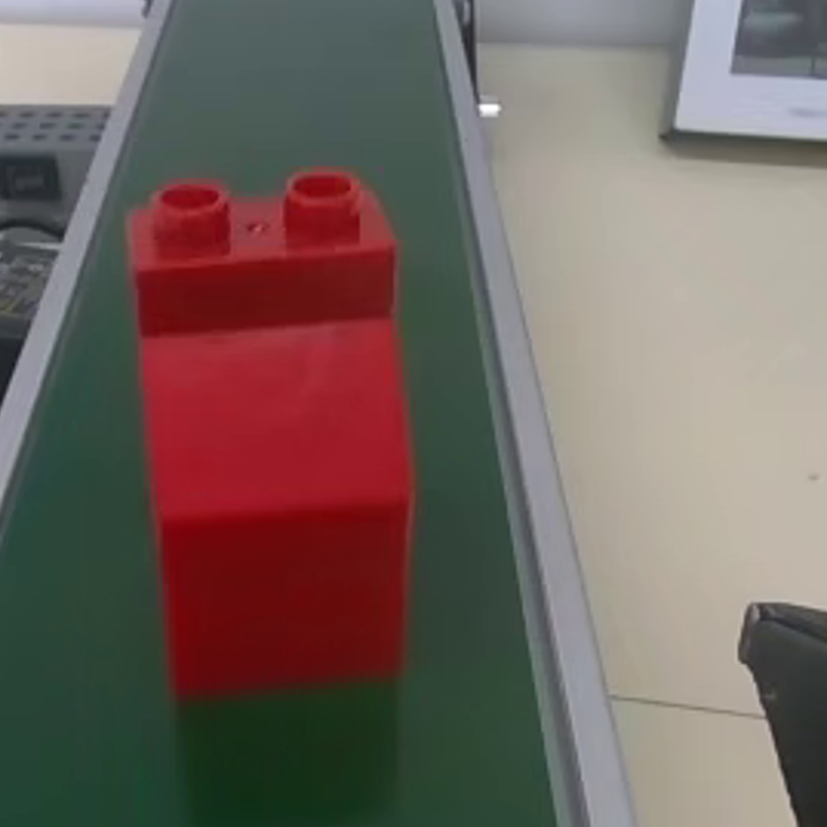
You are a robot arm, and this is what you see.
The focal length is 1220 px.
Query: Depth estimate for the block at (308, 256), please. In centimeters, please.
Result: 15.3
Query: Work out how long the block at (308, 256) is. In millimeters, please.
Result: 33
